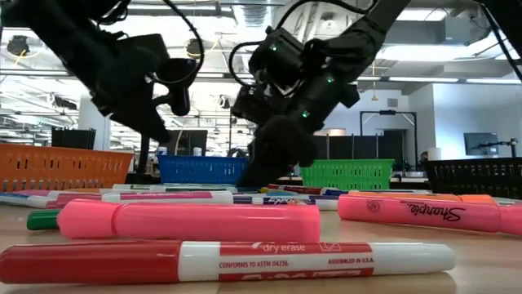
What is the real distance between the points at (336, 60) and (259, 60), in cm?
10.3
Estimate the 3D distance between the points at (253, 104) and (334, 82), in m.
0.11
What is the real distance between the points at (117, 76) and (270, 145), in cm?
17.0
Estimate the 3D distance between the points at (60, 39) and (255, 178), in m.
0.27
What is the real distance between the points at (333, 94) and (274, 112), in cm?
8.4
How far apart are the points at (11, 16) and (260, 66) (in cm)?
28.5
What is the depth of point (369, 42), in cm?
34.2
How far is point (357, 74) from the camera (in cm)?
37.3
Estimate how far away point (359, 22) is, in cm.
35.2
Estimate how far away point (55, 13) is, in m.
0.28
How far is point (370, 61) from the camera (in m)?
0.35
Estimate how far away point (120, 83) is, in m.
0.26
